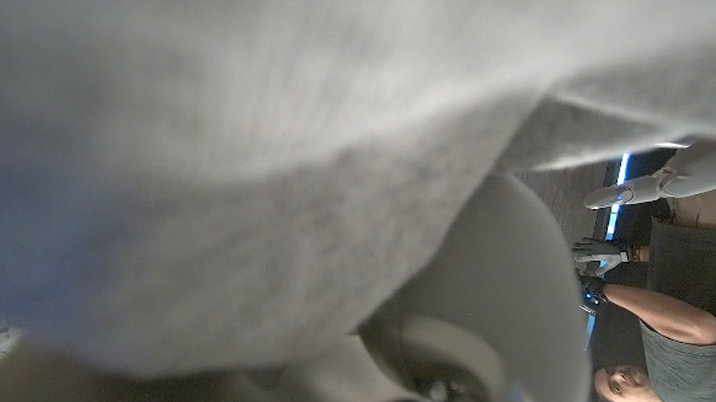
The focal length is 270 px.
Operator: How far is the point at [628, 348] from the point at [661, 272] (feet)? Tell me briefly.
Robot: ~2.3ft
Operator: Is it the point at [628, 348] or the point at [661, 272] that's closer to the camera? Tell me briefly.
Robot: The point at [661, 272] is closest.
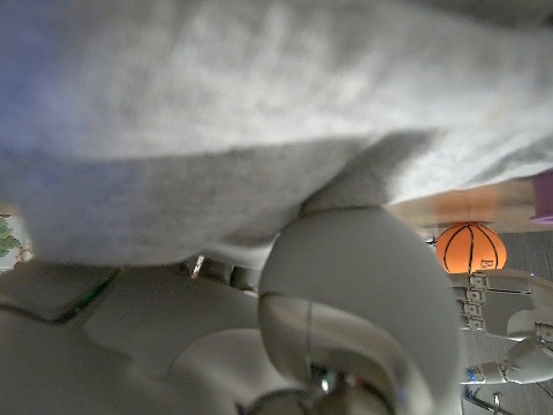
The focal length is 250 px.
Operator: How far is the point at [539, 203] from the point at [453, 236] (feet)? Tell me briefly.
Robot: ~1.2ft
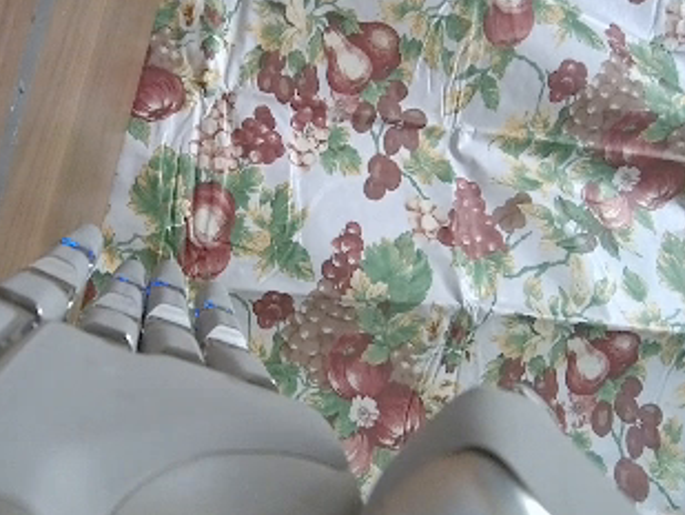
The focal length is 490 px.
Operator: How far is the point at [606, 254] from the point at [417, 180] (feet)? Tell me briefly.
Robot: ~0.7ft
